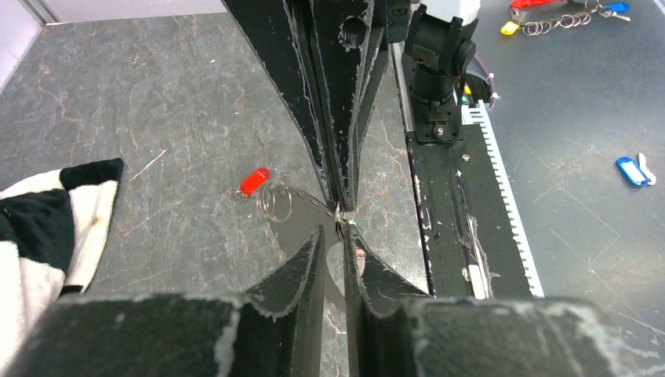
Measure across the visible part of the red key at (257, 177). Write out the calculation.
Real size ≈ 4.9 cm
Endpoints: (241, 192), (267, 169)
Size in pixels = √((267 - 241)² + (192 - 169)²) = 35 px
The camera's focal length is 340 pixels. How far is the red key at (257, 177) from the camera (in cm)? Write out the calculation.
Depth = focal length × real size / size in pixels = 340 × 4.9 / 35 = 47.6 cm
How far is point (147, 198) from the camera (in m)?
0.48
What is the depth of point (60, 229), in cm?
41.4
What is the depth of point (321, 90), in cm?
11.8
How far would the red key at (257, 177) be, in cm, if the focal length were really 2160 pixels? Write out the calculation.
Depth = focal length × real size / size in pixels = 2160 × 4.9 / 35 = 302.4 cm
